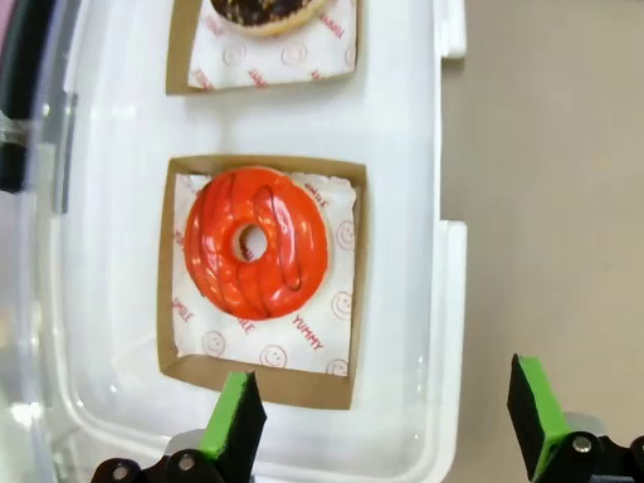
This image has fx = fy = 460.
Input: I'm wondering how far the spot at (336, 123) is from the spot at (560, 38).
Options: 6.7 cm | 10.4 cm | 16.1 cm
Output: 16.1 cm
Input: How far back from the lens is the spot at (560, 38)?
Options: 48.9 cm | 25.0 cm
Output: 25.0 cm
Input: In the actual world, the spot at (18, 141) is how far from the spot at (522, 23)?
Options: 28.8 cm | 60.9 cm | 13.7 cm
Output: 28.8 cm
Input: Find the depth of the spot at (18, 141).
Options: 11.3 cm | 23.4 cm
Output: 11.3 cm
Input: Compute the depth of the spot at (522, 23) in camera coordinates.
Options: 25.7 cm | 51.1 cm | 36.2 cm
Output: 25.7 cm
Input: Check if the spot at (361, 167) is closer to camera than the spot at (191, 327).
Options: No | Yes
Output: Yes
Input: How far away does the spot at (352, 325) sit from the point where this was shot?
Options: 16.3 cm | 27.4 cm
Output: 27.4 cm
